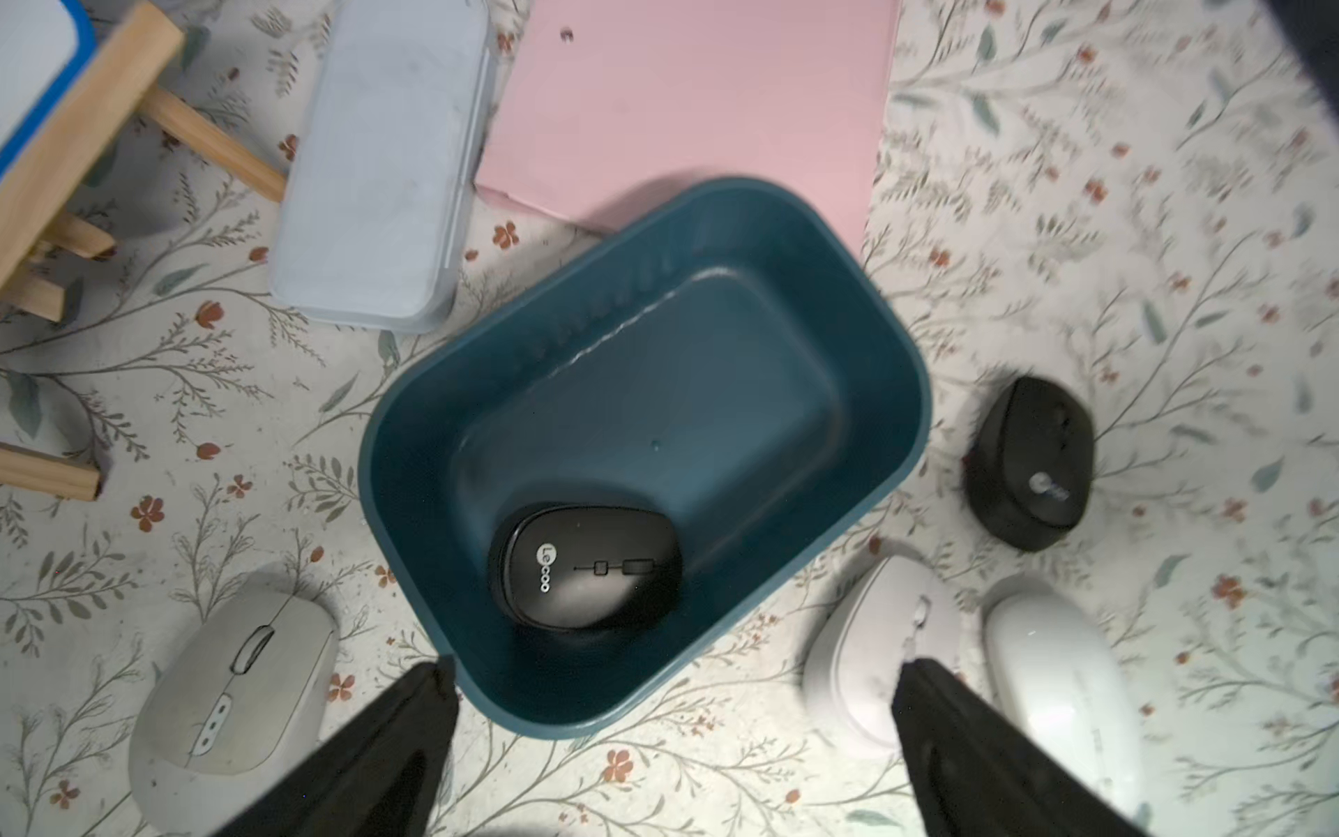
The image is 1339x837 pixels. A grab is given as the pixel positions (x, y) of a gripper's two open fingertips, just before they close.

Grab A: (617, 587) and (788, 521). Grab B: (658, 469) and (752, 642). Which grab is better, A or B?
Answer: B

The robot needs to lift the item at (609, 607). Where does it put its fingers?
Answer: [[646, 469], [757, 631]]

